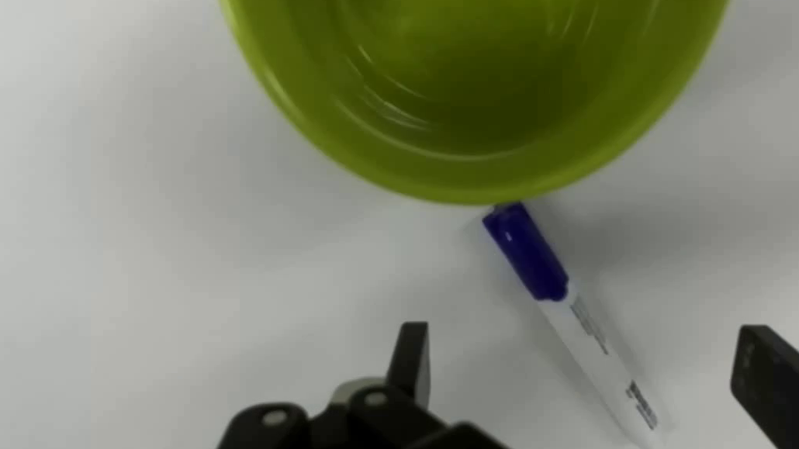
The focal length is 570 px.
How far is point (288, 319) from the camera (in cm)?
22.3
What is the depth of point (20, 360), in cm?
22.4
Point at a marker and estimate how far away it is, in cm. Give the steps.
Position in the image: (628, 396)
Endpoints: (561, 337), (592, 316)
Size in the image = √((592 - 561)² + (337 - 316)²) = 37 px
Real size ≈ 1.5 cm
Depth = focal length × real size / size in the image = 570 × 1.5 / 37 = 23.1 cm
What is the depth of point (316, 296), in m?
0.219
